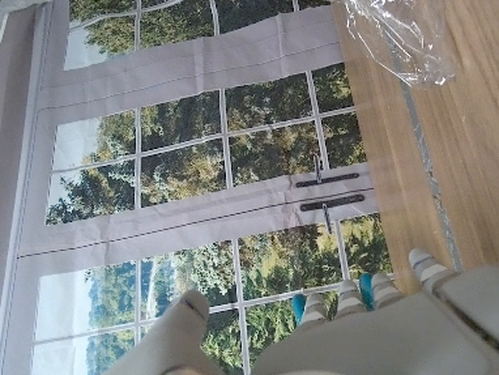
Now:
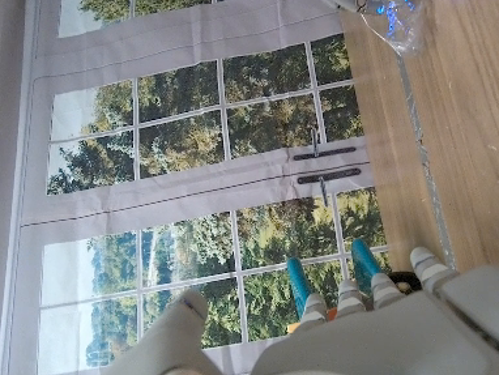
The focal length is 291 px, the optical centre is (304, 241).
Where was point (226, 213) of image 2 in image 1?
[228, 242]
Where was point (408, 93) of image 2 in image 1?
[415, 123]
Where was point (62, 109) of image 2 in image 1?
[64, 139]
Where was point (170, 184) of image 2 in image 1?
[171, 213]
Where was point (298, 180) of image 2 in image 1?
[301, 208]
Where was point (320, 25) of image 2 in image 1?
[321, 55]
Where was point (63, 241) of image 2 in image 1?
[60, 272]
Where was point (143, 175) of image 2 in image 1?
[143, 204]
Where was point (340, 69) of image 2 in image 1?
[341, 97]
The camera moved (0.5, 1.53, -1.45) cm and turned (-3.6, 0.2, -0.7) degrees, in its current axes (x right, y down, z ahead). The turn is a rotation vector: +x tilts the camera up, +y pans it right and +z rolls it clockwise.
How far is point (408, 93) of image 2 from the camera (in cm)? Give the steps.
Same point in image 1: (415, 123)
Lens distortion: small, but non-square pixels can throw off triangulation
Depth by eye ≈ 30.6 cm
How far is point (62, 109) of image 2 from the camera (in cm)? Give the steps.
Same point in image 1: (64, 139)
Lens distortion: small, but non-square pixels can throw off triangulation
Depth by eye ≈ 66.4 cm
